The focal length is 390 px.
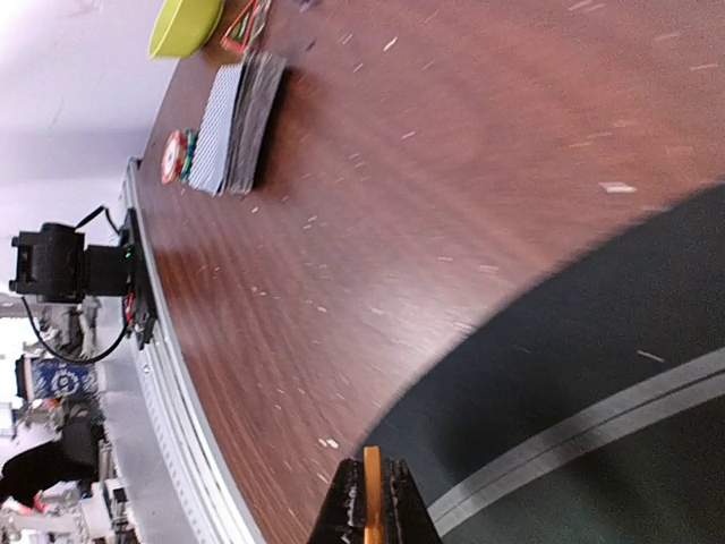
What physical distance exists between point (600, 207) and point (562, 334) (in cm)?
4.0

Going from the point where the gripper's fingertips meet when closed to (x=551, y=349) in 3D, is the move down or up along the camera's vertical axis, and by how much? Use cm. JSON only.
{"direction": "up", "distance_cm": 3.0}

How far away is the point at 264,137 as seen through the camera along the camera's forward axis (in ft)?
0.750

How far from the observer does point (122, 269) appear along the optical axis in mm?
386

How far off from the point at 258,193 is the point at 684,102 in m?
0.219

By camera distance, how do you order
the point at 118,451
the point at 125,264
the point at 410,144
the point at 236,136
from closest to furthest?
the point at 410,144 → the point at 236,136 → the point at 125,264 → the point at 118,451

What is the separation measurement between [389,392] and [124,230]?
17.78 inches

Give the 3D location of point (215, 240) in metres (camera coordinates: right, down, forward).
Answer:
(-0.111, -0.020, 0.266)

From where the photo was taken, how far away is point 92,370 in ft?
1.899

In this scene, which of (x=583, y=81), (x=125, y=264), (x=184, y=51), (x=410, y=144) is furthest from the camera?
(x=125, y=264)

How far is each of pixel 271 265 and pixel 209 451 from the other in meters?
0.176

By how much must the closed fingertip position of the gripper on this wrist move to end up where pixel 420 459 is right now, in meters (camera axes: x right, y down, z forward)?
(0.019, 0.019, 0.043)

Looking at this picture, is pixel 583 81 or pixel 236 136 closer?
pixel 583 81

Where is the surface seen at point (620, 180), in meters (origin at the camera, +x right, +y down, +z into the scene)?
(0.075, -0.026, 0.096)

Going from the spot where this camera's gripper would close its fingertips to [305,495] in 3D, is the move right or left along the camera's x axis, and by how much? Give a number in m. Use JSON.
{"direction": "left", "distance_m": 0.036}

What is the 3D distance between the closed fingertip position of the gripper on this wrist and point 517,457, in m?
0.051

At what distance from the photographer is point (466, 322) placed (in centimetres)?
13.0

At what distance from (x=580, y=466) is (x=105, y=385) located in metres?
0.764

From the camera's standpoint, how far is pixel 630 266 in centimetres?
9.2

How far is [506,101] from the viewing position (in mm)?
122

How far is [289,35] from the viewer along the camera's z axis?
0.222 m

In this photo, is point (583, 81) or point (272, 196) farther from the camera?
point (272, 196)

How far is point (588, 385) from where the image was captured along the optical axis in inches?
3.84

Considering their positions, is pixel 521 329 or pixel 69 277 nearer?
pixel 521 329

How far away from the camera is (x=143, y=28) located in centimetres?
39.1

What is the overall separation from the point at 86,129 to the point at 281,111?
0.446 meters

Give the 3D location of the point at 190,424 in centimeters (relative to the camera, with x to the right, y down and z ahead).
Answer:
(-15.5, 13.6, 29.3)
